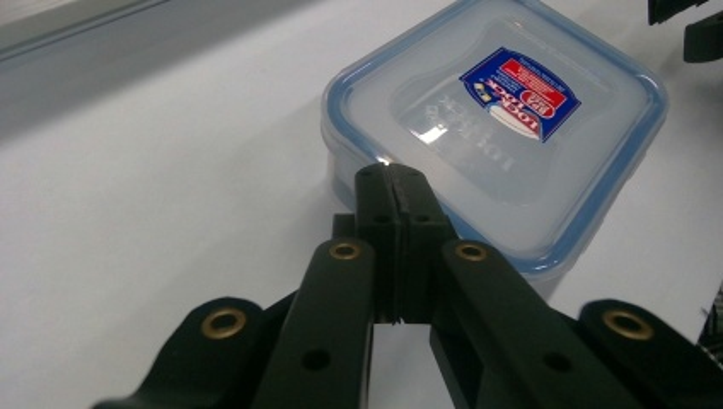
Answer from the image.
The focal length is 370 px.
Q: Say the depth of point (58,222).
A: Roughly 13.6 centimeters.
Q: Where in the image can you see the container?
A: (495,128)
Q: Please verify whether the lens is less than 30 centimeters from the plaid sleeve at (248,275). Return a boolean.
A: I don't see a plaid sleeve.
